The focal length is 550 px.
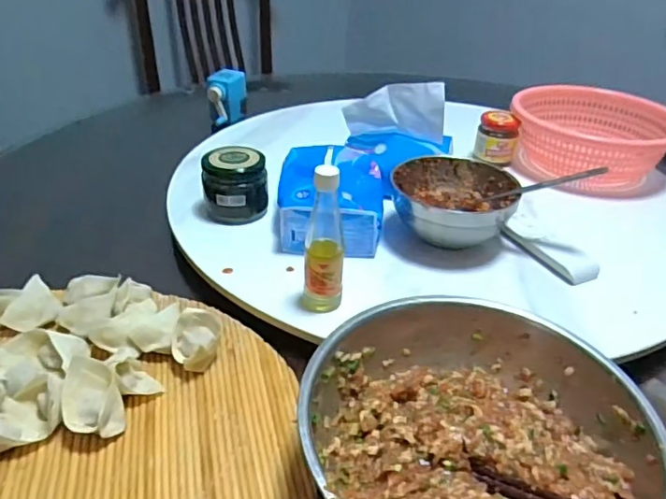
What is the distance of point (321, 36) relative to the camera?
5.839ft

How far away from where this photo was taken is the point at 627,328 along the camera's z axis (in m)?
0.50

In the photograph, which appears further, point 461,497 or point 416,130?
point 416,130

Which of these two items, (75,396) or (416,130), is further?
(416,130)

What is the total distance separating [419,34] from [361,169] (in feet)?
4.35

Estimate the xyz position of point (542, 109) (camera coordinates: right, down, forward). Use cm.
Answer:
(29.7, -19.8, 77.5)

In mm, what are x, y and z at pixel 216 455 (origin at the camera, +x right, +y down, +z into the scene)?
(-82, 146, 387)

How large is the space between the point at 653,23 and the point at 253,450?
150.8 centimetres

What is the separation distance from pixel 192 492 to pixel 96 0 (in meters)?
1.52

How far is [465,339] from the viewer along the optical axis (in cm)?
44.5

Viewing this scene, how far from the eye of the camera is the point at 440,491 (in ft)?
1.17

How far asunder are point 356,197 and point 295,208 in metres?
0.08

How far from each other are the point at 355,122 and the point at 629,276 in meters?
0.35

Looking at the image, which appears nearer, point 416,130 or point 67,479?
point 67,479

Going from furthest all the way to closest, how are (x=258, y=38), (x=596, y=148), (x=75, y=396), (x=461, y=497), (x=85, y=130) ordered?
(x=258, y=38)
(x=85, y=130)
(x=596, y=148)
(x=75, y=396)
(x=461, y=497)

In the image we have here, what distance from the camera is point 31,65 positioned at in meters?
1.44

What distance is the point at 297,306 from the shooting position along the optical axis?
1.697 ft

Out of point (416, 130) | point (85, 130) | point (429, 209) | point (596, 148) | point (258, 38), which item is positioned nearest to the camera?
point (429, 209)

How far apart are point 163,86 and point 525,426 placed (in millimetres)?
1557

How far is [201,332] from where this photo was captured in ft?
1.52

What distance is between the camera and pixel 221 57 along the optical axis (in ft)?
5.70

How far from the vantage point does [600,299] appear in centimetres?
54.0

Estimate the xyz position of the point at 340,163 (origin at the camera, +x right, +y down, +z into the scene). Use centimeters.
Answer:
(0.9, -9.7, 62.1)
